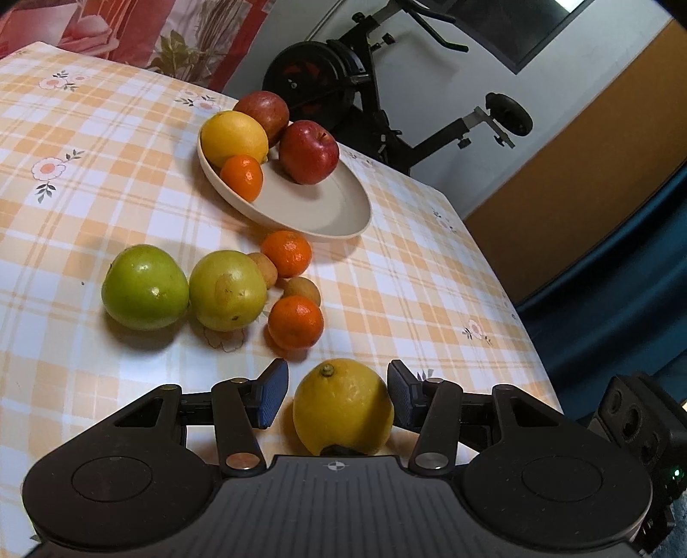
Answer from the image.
[request] How far is the spot at pixel <77, 371> from where the picture was taken in meters? Roughly is fine.
[reply] 0.12
[request] What's farther from the viewpoint: the spot at pixel <168, 234> or the spot at pixel <202, 108>?
[reply] spot at pixel <202, 108>
[request] In terms of distance from the camera, does the spot at pixel <518, 380> exceed the spot at pixel <186, 183>? (Y/N)
[reply] Y
[request] Distance between the spot at pixel <168, 234> and the spot at pixel <77, 371> please
Answer in meters. Roughly is fine.
[reply] 0.12
[request] Checking: how far is the spot at pixel <105, 136> from my camera right now in meters? Roughly is fine.
[reply] 0.21
